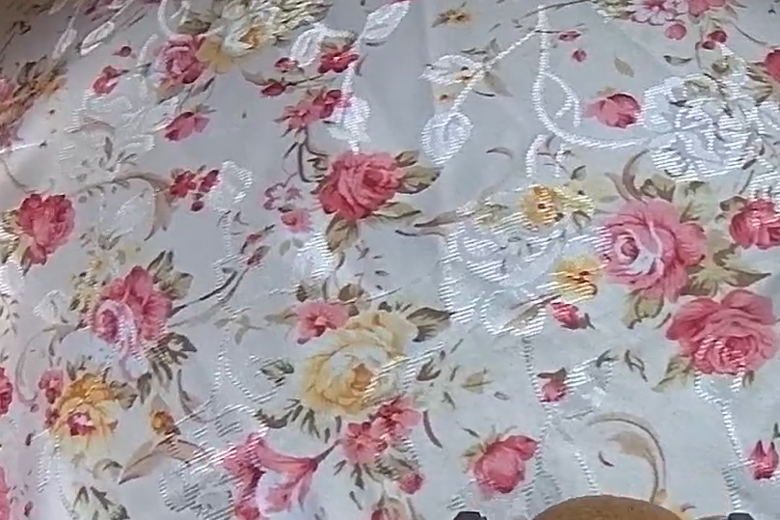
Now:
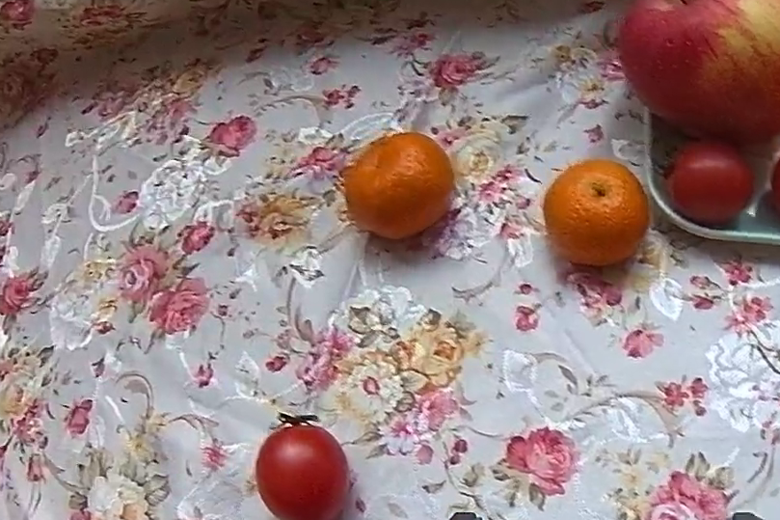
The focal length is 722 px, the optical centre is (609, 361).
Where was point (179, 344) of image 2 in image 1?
[722, 397]
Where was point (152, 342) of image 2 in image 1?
[670, 377]
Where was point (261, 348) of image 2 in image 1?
out of view
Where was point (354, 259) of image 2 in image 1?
out of view
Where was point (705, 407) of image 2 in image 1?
out of view
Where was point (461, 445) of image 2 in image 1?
out of view
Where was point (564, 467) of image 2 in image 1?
out of view
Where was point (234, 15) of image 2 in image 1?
out of view
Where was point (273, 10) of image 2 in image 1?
out of view
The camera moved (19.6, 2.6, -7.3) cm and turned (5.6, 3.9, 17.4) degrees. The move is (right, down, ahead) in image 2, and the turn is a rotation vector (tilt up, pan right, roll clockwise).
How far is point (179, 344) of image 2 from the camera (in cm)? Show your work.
Same point in image 1: (722, 397)
Lens distortion: too large to triangulate
Estimated depth ≈ 25.6 cm
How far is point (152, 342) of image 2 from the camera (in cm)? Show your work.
Same point in image 1: (670, 377)
Lens distortion: too large to triangulate
Estimated depth ≈ 25.6 cm
